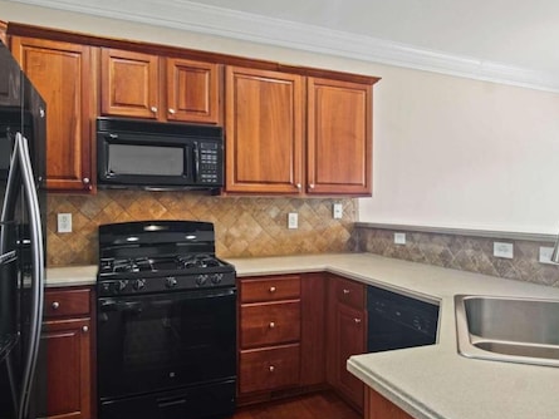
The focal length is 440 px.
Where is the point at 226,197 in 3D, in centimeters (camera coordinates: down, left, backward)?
(-9, 38, -324)

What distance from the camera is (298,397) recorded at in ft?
9.39

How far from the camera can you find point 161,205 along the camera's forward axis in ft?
10.3

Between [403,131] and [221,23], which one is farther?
[403,131]

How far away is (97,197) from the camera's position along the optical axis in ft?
9.86

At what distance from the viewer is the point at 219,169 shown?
2.92 meters

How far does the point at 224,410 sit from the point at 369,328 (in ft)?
3.28

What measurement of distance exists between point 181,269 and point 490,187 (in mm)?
3292

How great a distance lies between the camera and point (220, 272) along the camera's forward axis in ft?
8.51

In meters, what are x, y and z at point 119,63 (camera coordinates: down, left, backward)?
(-0.88, 0.96, -2.74)

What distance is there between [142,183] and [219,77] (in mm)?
869

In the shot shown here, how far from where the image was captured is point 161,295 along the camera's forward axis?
247cm

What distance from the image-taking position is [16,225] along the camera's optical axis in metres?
1.46

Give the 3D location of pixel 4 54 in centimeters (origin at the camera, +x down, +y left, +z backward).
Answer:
(-46, 81, -136)

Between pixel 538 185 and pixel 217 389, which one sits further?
pixel 538 185

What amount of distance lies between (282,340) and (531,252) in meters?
1.55

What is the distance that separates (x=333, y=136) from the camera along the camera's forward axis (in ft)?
10.7

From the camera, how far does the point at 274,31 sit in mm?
3469

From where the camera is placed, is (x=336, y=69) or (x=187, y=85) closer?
(x=187, y=85)

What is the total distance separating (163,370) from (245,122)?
1.65 meters

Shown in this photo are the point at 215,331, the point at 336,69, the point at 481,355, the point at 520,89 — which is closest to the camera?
the point at 481,355

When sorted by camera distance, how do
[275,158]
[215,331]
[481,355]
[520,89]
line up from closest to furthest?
[481,355] < [215,331] < [275,158] < [520,89]

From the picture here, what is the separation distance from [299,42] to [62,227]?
7.36 feet
